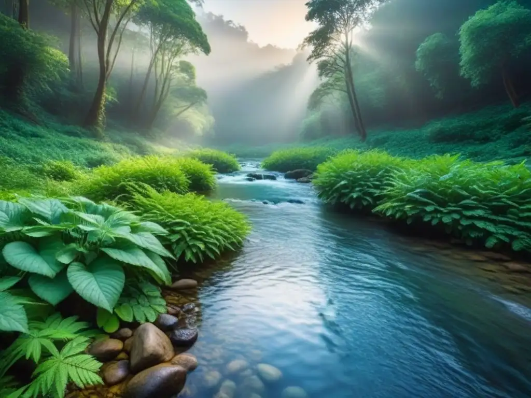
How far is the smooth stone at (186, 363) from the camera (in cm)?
222.1
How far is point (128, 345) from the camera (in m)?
2.262
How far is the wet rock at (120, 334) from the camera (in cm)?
234.4
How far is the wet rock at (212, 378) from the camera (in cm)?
210.5
